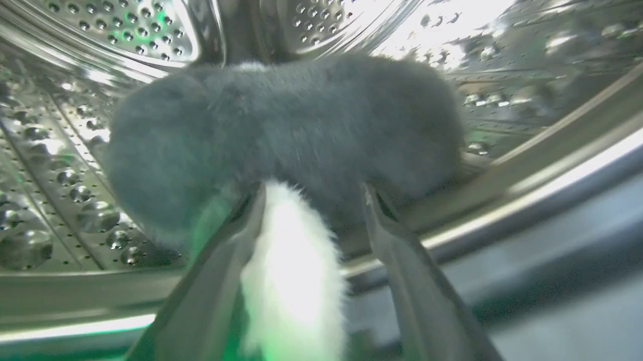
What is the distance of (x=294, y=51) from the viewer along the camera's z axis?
347mm

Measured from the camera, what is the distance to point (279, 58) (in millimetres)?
348

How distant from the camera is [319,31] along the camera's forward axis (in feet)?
1.098

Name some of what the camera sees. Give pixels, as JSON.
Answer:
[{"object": "plush toy", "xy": [281, 125]}, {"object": "washing machine", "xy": [60, 200]}]
